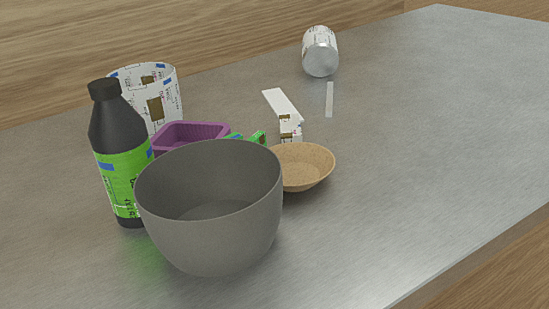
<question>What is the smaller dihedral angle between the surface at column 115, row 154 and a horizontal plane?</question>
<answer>89 degrees</answer>
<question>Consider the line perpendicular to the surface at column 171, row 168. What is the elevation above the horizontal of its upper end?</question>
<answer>3 degrees</answer>
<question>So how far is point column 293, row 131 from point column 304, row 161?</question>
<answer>0.057 metres</answer>
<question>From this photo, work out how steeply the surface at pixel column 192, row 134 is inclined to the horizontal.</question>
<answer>90 degrees</answer>
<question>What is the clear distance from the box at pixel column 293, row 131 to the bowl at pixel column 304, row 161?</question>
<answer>0.022 metres</answer>
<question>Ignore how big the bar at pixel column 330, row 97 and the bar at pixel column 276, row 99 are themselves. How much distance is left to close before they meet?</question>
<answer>0.034 metres</answer>
